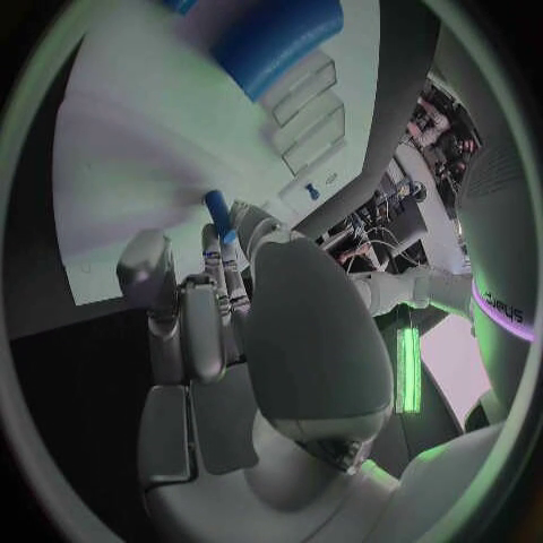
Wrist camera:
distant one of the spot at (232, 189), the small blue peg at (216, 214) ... The spot at (232, 189)
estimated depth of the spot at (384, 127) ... 162mm
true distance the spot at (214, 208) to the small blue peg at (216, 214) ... 5mm
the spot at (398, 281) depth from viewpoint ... 382mm
